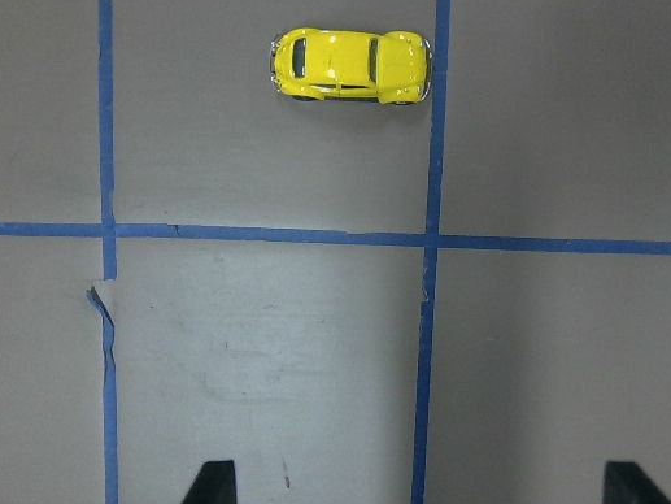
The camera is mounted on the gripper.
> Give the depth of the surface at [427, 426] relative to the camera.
About 46.6 centimetres
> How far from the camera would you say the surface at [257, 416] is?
About 47.3 centimetres
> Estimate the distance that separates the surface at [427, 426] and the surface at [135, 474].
About 23.4 centimetres
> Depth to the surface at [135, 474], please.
About 48.4 centimetres
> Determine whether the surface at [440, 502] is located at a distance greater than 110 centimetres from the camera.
No
